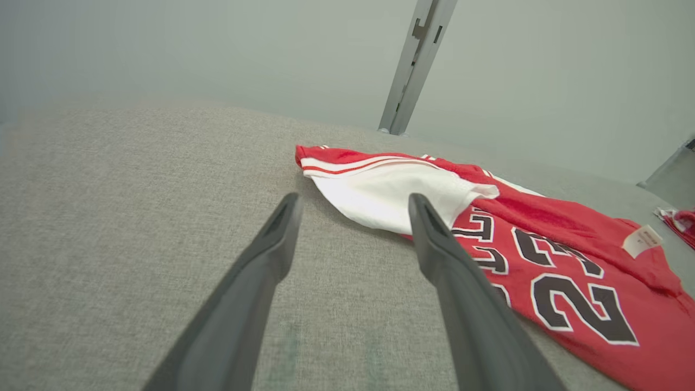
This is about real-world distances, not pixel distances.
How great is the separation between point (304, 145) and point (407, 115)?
45.1cm

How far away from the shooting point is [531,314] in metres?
0.18

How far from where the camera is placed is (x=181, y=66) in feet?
1.86

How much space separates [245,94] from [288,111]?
0.11m

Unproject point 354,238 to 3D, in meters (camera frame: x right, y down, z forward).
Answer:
(0.004, 0.044, 0.217)

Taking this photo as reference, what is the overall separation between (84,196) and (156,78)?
0.51 m

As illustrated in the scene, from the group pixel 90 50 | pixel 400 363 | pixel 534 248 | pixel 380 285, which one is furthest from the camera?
pixel 90 50

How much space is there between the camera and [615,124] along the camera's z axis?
75.0cm

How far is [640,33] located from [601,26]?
121mm

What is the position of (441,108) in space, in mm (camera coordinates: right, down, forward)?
(239, -198, 687)

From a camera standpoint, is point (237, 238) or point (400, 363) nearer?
point (400, 363)

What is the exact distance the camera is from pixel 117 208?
192 millimetres

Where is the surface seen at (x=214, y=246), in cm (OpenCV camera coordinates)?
(-9.6, 4.4, 18.5)

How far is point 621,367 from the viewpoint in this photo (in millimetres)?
167

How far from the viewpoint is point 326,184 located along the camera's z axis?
224 millimetres

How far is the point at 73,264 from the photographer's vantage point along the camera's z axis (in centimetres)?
15.5

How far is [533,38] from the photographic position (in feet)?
1.95

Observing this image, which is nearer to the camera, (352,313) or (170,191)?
(352,313)

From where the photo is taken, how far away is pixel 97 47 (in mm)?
524

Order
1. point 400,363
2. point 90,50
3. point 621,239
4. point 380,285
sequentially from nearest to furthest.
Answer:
point 400,363 < point 380,285 < point 621,239 < point 90,50

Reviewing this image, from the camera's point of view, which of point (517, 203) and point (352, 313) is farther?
point (517, 203)

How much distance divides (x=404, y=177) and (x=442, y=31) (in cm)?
50.6

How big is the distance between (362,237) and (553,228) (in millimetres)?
186
